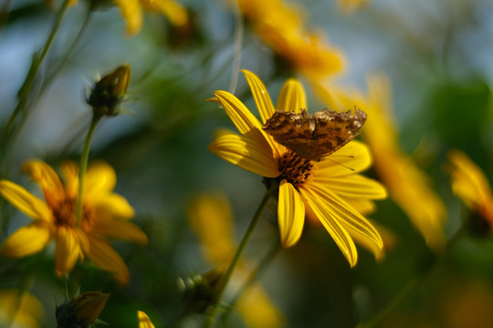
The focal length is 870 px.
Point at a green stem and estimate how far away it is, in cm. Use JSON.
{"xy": [84, 167], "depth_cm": 28.7}
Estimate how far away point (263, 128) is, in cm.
30.1
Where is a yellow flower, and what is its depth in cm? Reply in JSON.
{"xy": [300, 171], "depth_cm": 31.7}
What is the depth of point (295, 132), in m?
0.301
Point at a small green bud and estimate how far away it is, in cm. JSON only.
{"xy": [110, 92], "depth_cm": 29.8}
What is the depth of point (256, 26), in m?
0.406
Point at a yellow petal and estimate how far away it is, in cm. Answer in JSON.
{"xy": [331, 226], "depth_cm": 29.5}
